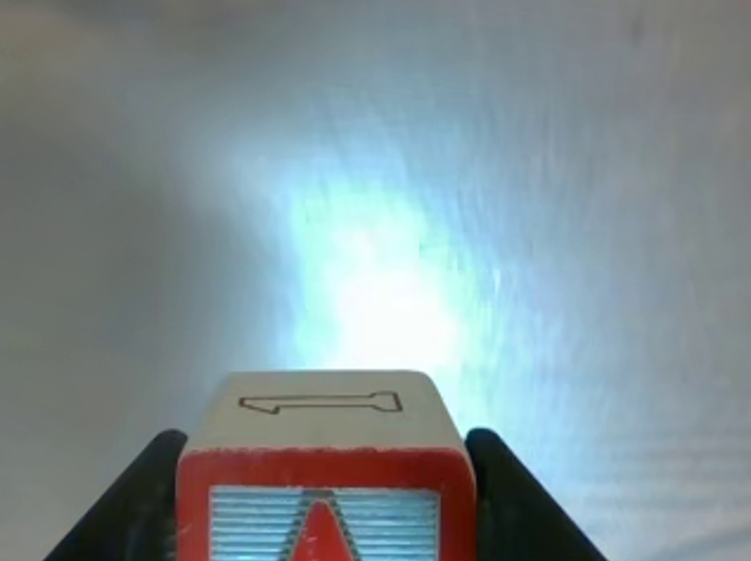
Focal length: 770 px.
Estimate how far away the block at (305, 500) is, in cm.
7.7
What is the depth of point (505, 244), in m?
0.199
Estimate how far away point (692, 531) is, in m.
0.245
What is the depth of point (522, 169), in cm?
18.9
